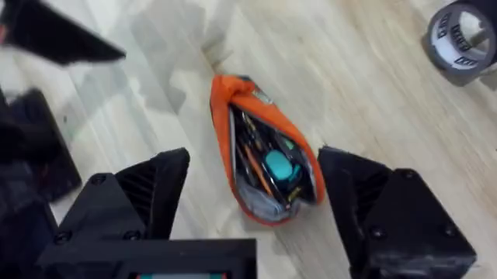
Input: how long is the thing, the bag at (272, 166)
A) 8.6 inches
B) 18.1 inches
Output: A)
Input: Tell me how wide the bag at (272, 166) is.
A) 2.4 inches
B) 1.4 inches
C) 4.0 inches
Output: C)
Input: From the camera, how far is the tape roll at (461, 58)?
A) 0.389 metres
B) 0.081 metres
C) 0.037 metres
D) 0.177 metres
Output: A)
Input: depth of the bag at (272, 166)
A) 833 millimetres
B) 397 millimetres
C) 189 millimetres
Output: B)
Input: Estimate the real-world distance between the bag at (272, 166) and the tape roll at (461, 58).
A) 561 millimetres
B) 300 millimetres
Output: B)
